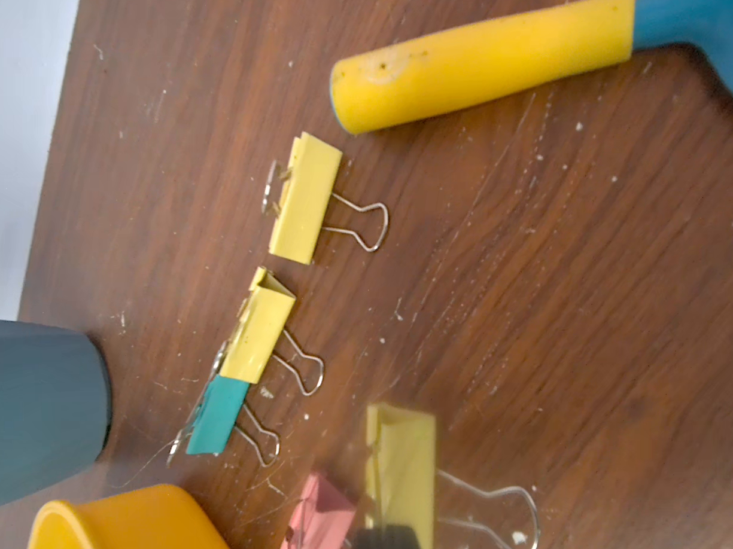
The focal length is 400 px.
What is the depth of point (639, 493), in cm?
12.3
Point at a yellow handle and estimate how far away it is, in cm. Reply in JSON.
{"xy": [441, 72], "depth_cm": 13.6}
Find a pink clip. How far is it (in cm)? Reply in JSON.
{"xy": [326, 511], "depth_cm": 17.6}
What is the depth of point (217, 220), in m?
0.242
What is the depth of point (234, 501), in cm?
23.1
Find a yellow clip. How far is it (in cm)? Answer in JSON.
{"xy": [270, 299], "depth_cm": 19.7}
